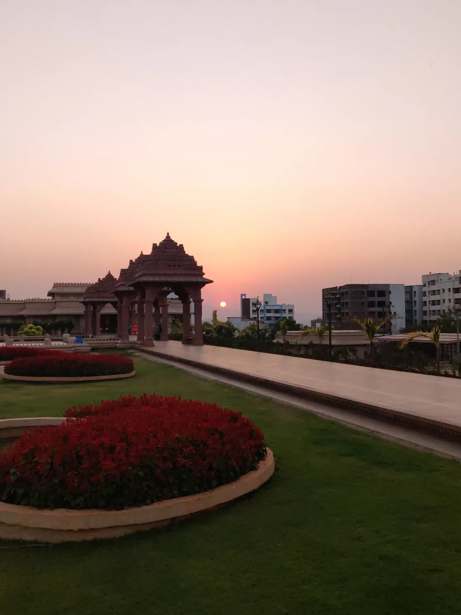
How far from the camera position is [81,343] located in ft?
99.4

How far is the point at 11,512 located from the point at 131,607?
5.22ft

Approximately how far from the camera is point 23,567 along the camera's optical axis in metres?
3.75

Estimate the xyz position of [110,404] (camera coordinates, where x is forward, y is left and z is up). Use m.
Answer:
(7.07, 1.61, -1.31)

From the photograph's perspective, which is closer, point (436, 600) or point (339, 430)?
point (436, 600)

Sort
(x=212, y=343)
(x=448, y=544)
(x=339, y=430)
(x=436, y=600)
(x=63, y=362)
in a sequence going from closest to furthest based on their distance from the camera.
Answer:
(x=436, y=600)
(x=448, y=544)
(x=339, y=430)
(x=63, y=362)
(x=212, y=343)

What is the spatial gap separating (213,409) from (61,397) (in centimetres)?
576

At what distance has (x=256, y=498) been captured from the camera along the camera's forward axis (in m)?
4.91

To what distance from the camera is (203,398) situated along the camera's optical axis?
35.2 feet

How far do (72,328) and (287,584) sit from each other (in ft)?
169

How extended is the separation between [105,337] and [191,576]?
36.4m

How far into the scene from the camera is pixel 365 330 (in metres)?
22.4

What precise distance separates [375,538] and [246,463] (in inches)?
64.3

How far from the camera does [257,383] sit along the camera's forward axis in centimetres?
1271

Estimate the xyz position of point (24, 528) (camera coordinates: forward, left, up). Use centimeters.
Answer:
(422, 165, -177)

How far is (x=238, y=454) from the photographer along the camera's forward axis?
205 inches

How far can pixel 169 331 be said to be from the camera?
46.2 m

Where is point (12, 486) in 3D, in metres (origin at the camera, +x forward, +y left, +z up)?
(4.50, 1.86, -1.53)

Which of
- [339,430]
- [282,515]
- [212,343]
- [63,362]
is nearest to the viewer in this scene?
[282,515]

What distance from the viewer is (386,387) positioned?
11.3m

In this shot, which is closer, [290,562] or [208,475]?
[290,562]

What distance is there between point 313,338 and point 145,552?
2792 cm
